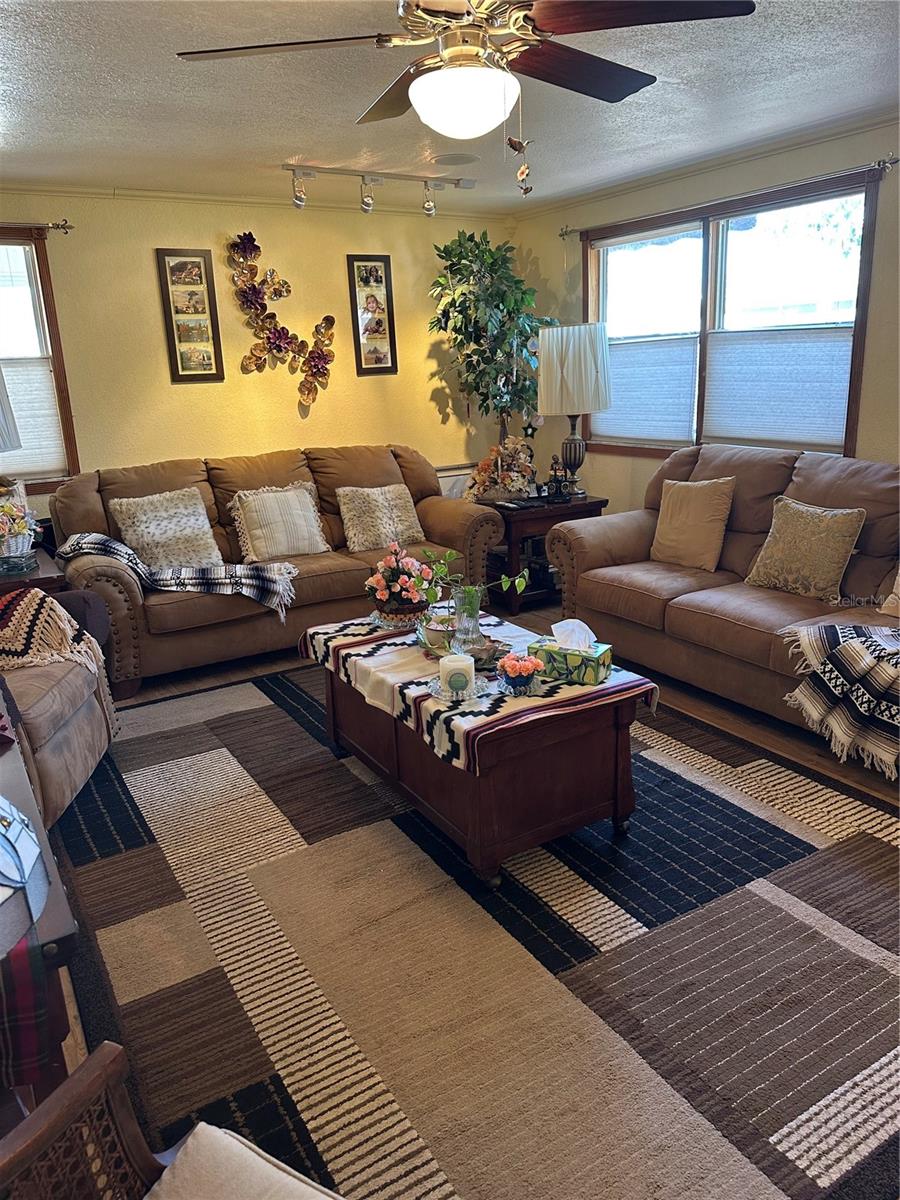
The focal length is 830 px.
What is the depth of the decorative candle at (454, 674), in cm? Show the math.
Edges: (456, 653), (456, 699)
Actual size ~ 13.3 cm
Apparent size = 699 - 653 = 46 px
Distance from the camera = focal length * actual size / apparent size = 830 * 13.3 / 46 = 240.0 cm
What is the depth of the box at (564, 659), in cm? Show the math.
Edges: (527, 653), (612, 658)
Actual size ~ 27.1 cm
Apparent size = sqrt((612 - 527)**2 + (658 - 653)**2) = 85 px
Distance from the camera = focal length * actual size / apparent size = 830 * 27.1 / 85 = 264.6 cm
